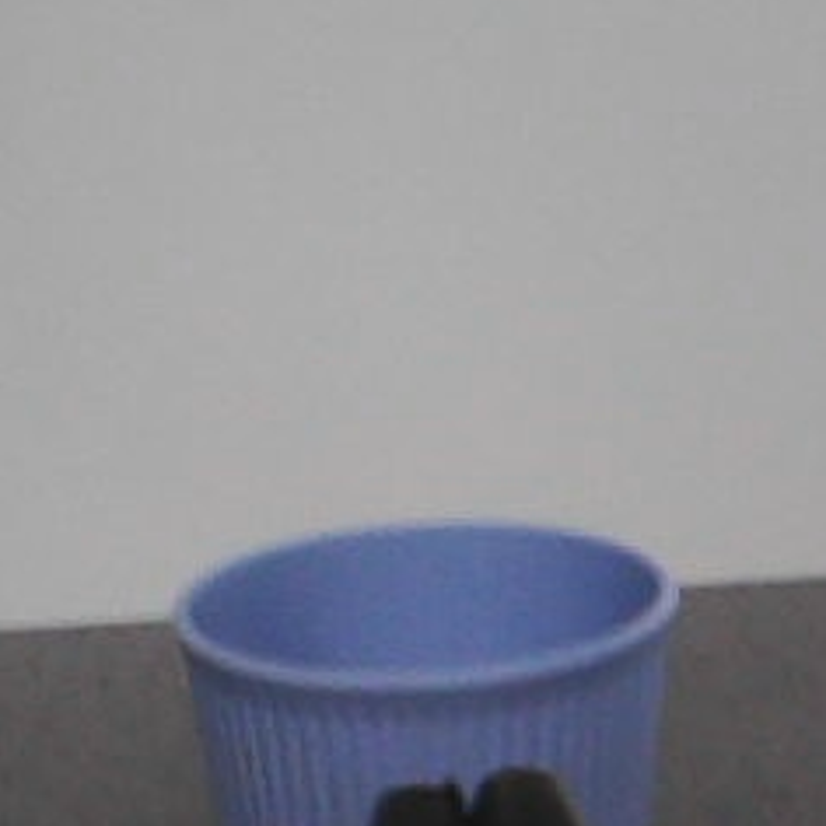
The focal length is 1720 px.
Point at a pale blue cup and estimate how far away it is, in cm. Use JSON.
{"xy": [425, 687], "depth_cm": 24.6}
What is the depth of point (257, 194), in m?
0.56
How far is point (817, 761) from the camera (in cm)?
47.1
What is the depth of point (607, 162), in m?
0.57
